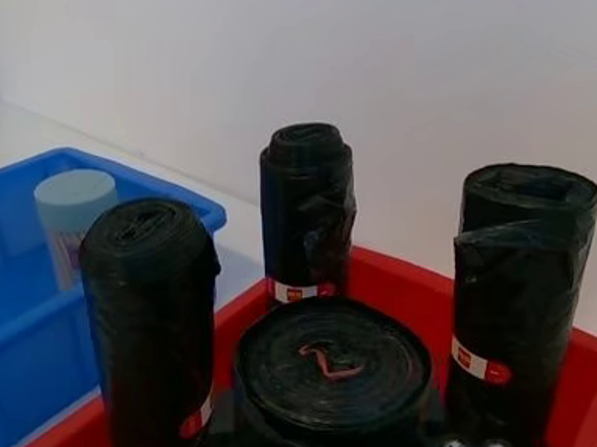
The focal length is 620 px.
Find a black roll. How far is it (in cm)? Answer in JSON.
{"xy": [147, 254], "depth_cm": 17.8}
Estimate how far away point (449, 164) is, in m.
0.411
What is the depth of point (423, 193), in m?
0.435
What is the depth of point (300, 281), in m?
0.275
